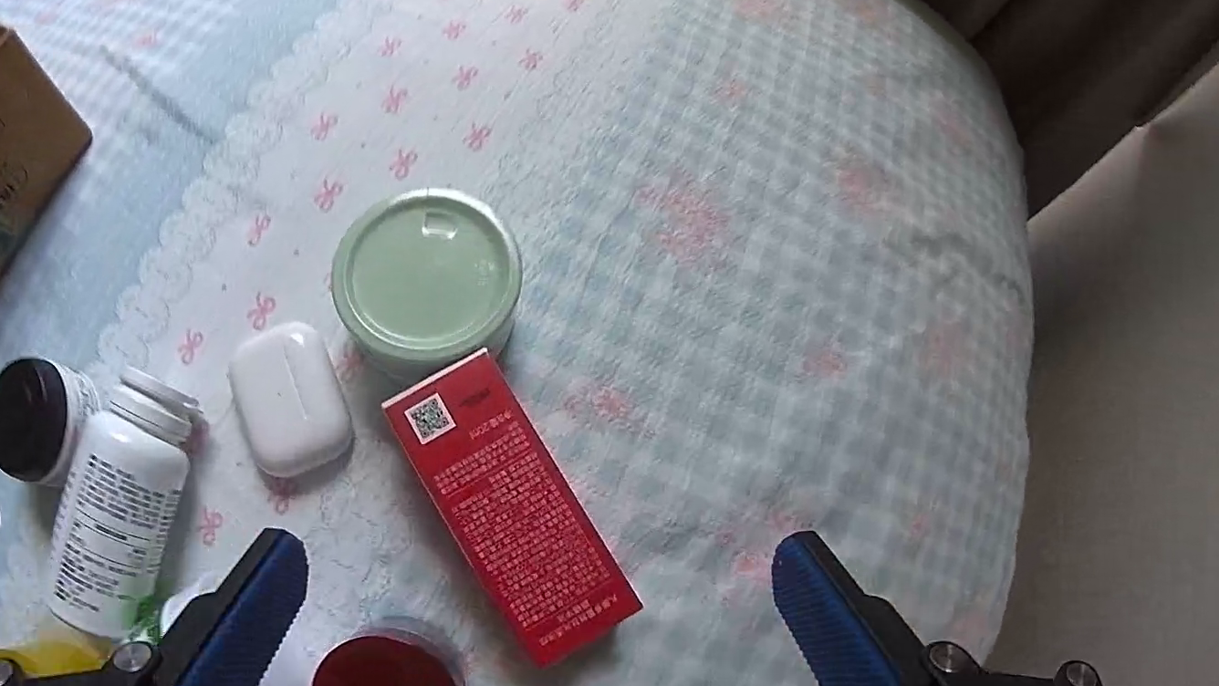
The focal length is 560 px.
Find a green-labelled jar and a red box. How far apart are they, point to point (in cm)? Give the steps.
Green-labelled jar: pixel (425, 271), depth ≈ 19.3 cm
Red box: pixel (532, 546), depth ≈ 17.5 cm
Gap across the image ≈ 10.0 cm
Depth gap = 19.3 − 17.5 = 1.8 cm
Straight-line distance = √(gap across the image² + depth gap²) = √(10.0² + 1.8²) = 10.2 cm
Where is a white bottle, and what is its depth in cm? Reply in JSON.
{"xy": [131, 464], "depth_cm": 16.3}
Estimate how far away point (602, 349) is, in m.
0.231
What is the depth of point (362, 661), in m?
0.162
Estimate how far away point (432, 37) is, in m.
0.261
